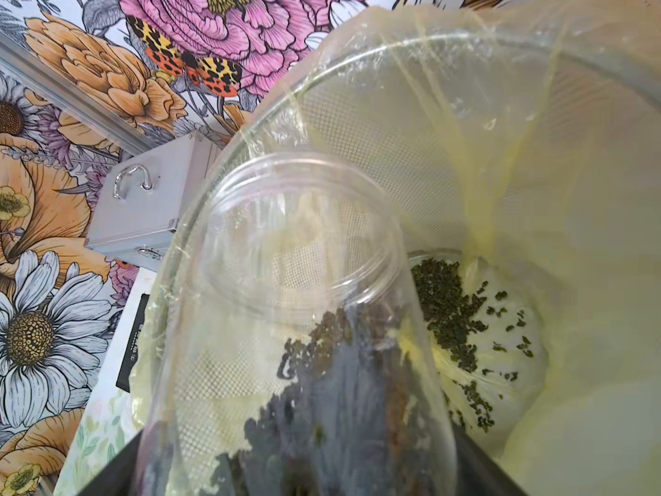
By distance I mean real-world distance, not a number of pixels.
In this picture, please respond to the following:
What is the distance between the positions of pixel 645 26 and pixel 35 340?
0.879 metres

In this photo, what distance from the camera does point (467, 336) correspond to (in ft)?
1.208

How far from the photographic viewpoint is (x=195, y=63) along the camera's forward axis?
42.8 centimetres

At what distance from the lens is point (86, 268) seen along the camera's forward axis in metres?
0.639

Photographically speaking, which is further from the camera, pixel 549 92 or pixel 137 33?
pixel 137 33

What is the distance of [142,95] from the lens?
1.728 ft

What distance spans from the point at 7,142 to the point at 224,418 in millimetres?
744

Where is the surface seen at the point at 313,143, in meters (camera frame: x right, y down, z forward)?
(-0.013, -0.070, 0.227)

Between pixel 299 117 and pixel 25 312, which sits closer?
pixel 299 117

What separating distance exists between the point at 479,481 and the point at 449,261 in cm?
34.8

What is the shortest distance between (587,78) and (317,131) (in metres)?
0.143

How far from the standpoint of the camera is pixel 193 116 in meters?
0.554

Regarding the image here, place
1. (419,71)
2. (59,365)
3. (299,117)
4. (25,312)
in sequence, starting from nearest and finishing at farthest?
1. (419,71)
2. (299,117)
3. (25,312)
4. (59,365)

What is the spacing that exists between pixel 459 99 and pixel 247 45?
299 millimetres

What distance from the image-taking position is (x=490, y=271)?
372 mm

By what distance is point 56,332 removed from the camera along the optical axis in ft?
1.981

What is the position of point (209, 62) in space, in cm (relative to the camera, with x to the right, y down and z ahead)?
(-16.6, -23.6, 41.9)

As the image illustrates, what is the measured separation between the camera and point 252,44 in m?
0.374

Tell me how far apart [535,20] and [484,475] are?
0.559 feet

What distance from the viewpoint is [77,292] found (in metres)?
0.630

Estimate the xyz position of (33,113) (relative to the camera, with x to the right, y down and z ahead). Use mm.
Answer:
(-554, -235, 540)

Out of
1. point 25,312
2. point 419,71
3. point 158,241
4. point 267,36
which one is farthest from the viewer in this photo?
point 25,312

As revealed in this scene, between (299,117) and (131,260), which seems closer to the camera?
(299,117)
